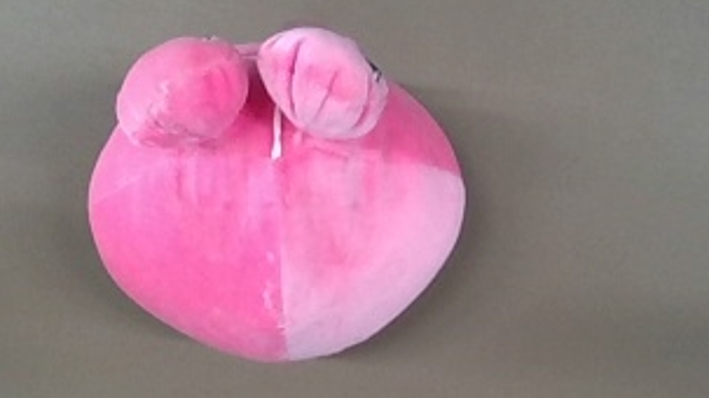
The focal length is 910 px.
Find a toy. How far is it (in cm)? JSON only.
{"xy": [277, 197], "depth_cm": 39.6}
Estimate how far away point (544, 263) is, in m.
0.535
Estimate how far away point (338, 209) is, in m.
0.410
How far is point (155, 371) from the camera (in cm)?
55.6
